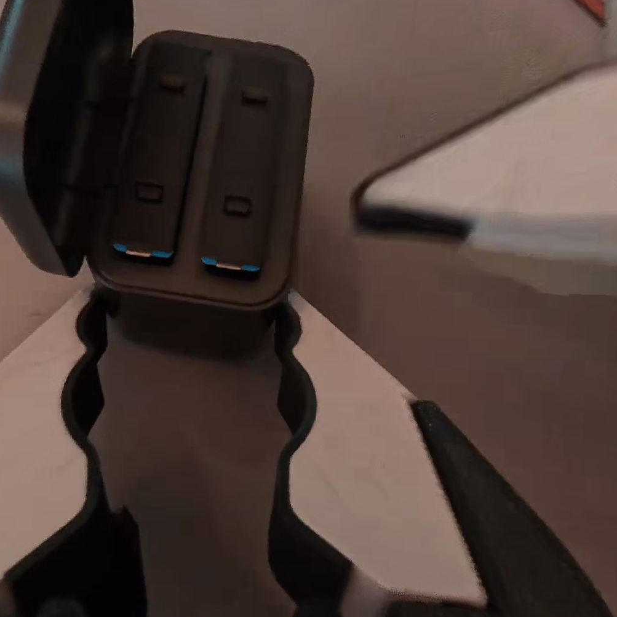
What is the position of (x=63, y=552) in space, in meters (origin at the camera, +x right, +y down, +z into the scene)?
(-0.033, 0.033, 0.059)

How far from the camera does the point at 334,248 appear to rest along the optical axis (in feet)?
0.589

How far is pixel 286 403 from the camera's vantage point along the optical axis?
111 millimetres

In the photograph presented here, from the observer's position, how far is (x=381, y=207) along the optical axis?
7.3cm

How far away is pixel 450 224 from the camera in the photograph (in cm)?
7.1

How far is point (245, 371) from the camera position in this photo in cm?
15.5

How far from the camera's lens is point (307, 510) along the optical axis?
0.237 feet

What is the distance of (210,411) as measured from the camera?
0.148 metres

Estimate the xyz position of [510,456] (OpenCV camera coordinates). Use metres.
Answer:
(0.060, 0.047, 0.170)

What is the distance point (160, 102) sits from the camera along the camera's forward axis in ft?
0.387

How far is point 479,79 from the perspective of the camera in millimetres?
223
